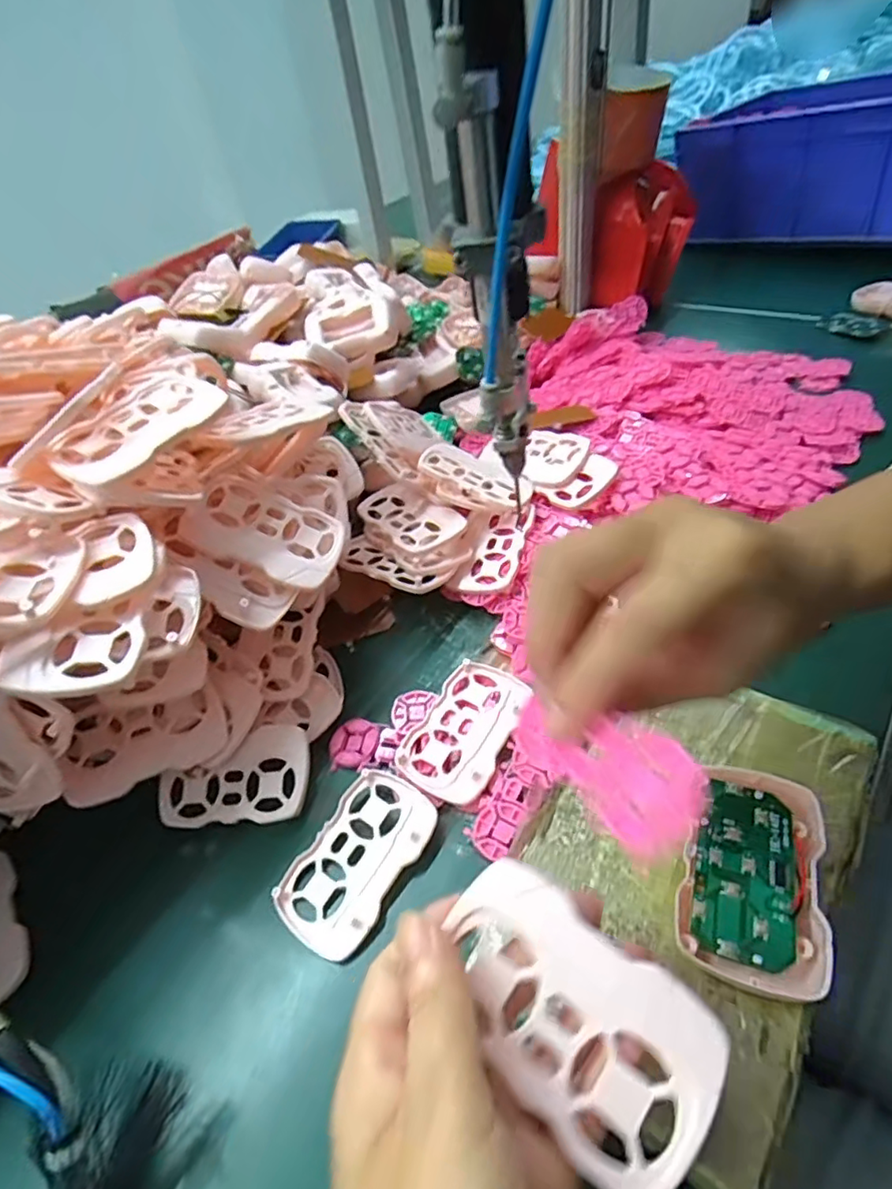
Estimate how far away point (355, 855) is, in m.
0.301
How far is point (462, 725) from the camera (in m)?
0.345
